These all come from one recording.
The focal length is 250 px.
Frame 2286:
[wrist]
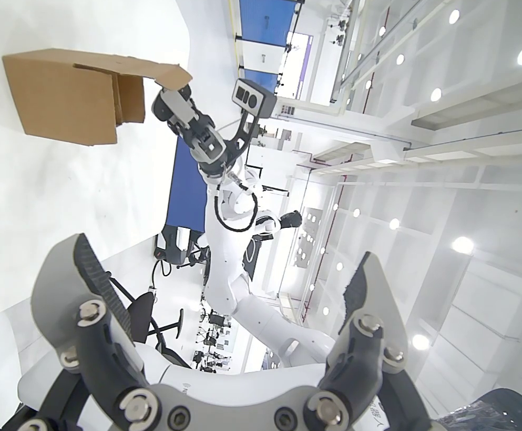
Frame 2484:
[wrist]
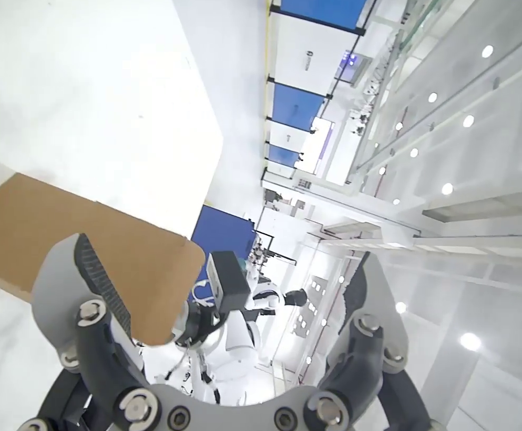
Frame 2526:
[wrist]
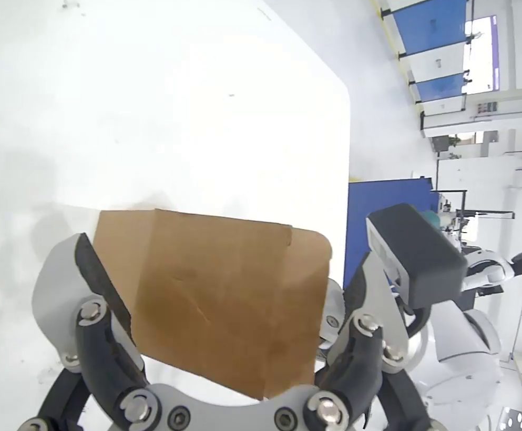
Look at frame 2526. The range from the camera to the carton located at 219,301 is 0.12 m.
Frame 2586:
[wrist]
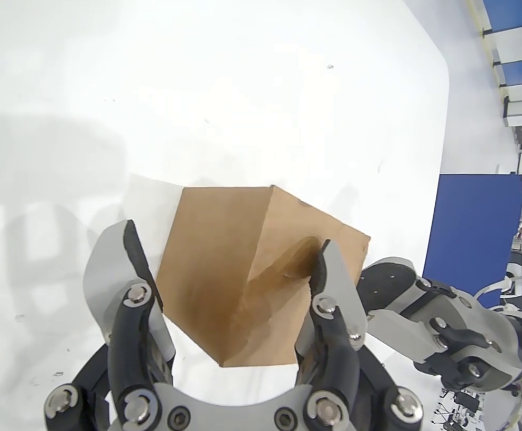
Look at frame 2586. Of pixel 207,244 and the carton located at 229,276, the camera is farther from pixel 207,244.
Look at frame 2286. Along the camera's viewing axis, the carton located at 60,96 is 0.24 m out.
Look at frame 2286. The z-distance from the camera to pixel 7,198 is 0.24 m.
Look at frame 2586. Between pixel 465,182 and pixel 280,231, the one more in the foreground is pixel 280,231.
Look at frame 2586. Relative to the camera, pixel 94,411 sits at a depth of 0.06 m.
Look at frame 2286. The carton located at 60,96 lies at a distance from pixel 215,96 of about 4.27 m.
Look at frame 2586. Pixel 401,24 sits 0.37 m from the camera.
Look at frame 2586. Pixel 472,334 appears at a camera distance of 0.16 m.
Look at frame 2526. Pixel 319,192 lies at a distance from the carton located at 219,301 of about 0.43 m.
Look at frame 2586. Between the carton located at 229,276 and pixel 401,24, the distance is 0.43 m.
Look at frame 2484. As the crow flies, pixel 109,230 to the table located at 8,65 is 0.14 m.
